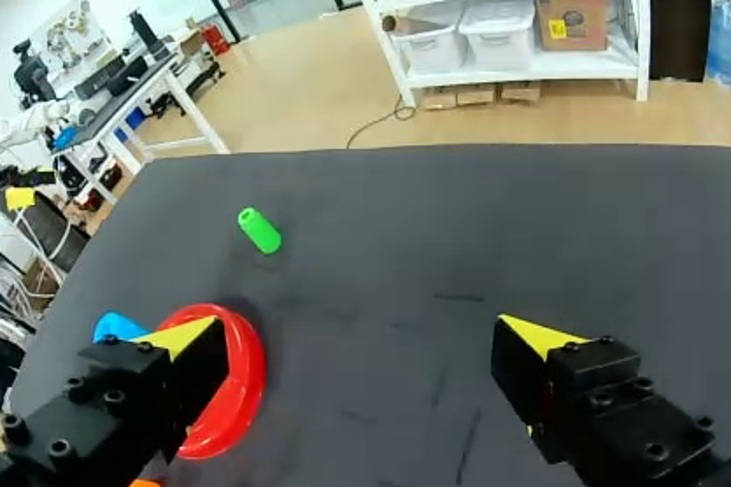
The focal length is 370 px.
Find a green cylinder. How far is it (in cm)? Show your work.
Location: (255, 223)
Endpoints: (243, 210), (275, 249)
Span in pixels = sqrt((275 - 243)^2 + (249 - 210)^2) = 50 px
Actual span: about 5.7 cm
Depth = focal length * actual span / span in pixels = 370 * 5.7 / 50 = 42.2 cm
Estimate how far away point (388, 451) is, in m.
0.224
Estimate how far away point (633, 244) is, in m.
0.252
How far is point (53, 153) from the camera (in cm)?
154.8
